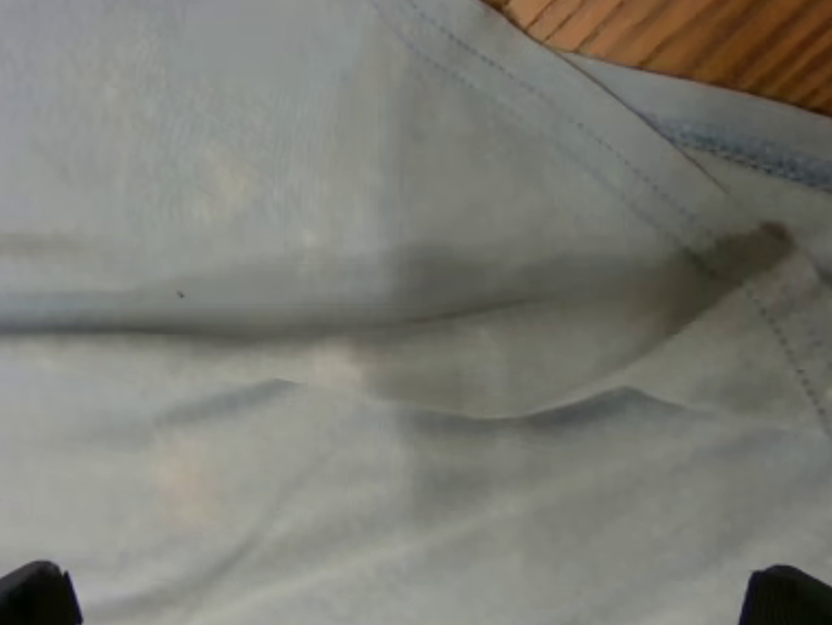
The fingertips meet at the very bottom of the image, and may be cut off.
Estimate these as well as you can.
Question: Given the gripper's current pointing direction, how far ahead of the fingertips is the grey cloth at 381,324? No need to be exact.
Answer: I'd say 11 centimetres.

